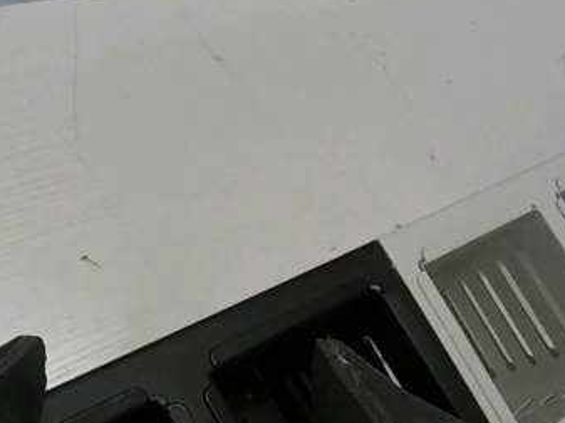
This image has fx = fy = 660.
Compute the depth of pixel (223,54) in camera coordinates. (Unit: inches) 17.6 in
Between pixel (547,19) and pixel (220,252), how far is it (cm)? 42.9 cm
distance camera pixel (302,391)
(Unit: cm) 30.4 cm
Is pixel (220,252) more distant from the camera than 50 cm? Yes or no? no
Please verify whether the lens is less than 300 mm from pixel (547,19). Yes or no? no
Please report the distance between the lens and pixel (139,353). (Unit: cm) 18.8 cm
